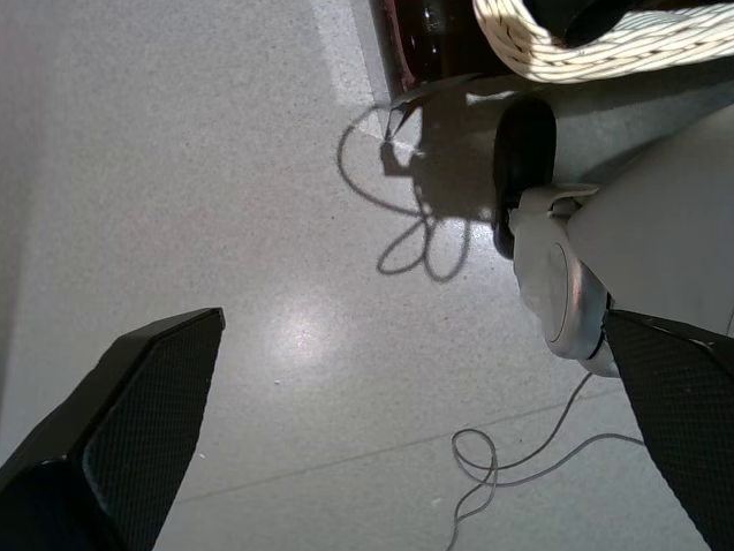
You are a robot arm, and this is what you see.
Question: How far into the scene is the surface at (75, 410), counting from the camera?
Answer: Estimated at 2.6in.

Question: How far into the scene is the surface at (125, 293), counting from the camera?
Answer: Estimated at 27.9in.

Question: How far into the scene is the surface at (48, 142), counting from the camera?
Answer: Estimated at 26.1in.

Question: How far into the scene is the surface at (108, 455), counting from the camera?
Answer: Estimated at 2.5in.

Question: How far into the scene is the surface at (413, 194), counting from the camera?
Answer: Estimated at 23.2in.

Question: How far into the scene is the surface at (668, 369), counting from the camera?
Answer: Estimated at 3.4in.

